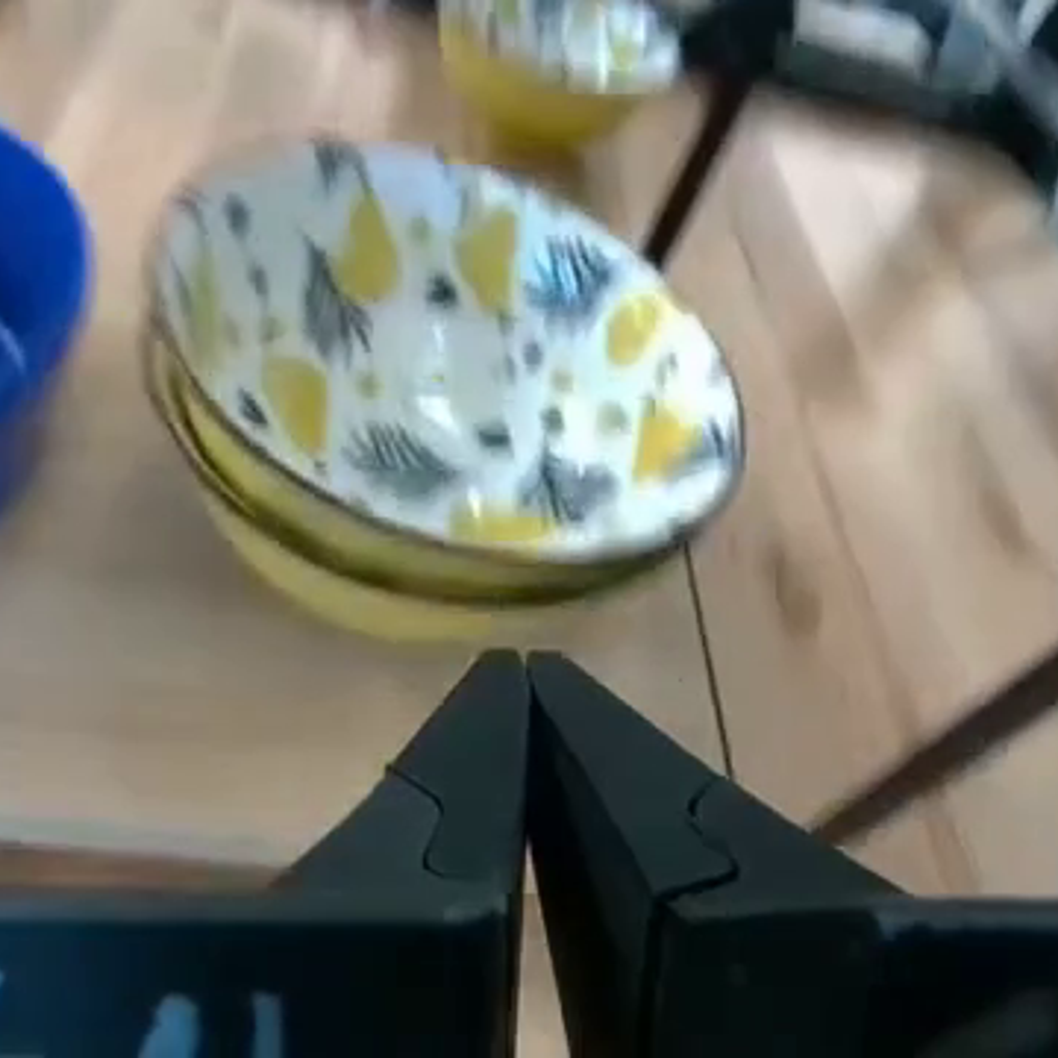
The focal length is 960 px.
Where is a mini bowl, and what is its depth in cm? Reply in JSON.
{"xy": [518, 74], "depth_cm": 41.4}
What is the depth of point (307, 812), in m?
0.207
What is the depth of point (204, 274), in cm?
18.8
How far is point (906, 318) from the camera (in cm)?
46.5
